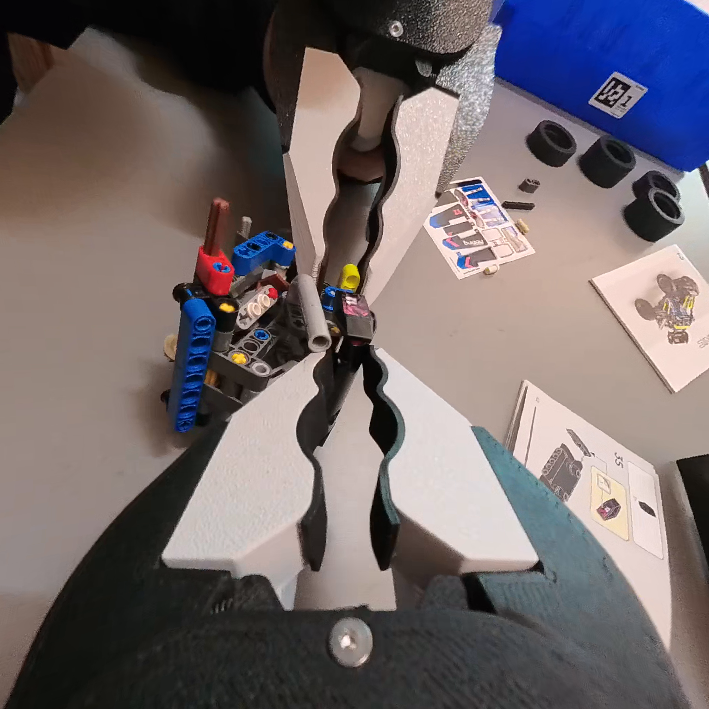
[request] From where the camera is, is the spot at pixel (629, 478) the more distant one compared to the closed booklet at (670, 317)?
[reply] no
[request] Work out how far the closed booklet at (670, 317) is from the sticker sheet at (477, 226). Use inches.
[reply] ~7.1 in
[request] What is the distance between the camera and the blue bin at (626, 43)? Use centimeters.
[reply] ~35.6 cm
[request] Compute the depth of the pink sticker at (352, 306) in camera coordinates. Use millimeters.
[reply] ~139 mm
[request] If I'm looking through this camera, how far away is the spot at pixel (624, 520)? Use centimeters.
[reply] ~20.4 cm
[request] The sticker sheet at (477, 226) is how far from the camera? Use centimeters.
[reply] ~29.1 cm
